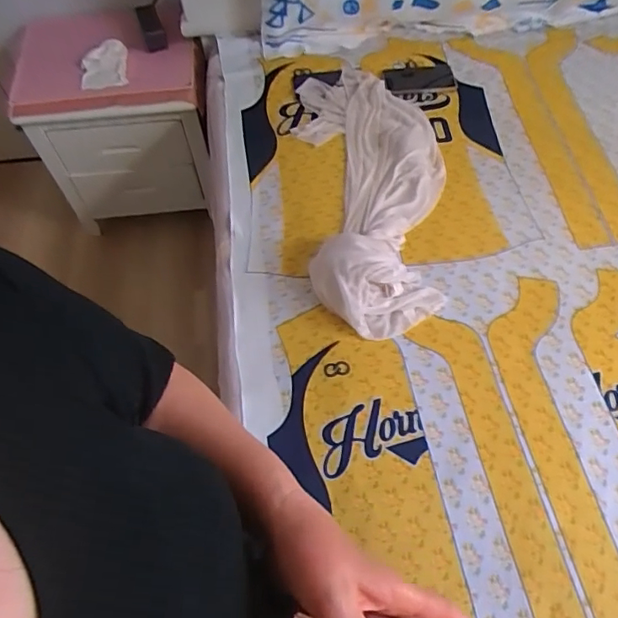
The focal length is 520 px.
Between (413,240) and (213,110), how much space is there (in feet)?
2.012

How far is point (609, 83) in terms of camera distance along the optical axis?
46.15 inches

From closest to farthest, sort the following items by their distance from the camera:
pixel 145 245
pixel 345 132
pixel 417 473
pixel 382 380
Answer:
pixel 417 473 → pixel 382 380 → pixel 345 132 → pixel 145 245

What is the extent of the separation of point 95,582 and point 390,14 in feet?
4.403

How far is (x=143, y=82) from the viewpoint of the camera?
1.444 meters

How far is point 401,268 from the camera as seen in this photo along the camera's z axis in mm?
906

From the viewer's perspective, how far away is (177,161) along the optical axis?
1.478 m

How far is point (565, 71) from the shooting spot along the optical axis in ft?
3.928

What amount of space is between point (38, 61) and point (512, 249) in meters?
1.379

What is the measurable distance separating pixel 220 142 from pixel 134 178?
17.54 inches

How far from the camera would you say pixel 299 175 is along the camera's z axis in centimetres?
110.3

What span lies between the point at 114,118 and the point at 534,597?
1.386m

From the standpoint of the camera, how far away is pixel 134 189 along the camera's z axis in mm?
1589

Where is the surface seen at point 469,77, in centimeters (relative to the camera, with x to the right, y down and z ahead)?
(36.9, -53.3, 118.5)

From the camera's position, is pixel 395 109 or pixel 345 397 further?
pixel 395 109

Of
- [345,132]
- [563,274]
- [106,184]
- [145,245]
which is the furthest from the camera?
[145,245]

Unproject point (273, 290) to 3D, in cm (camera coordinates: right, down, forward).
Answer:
(-6.7, -3.5, 96.0)

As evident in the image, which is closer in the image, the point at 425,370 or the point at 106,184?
the point at 425,370

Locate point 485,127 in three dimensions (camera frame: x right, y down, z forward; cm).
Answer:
(38.7, -39.8, 113.1)

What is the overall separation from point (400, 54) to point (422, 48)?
5.2 cm

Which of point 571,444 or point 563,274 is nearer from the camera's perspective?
point 571,444

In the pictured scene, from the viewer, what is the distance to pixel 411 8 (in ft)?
4.067

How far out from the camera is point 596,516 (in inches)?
28.67
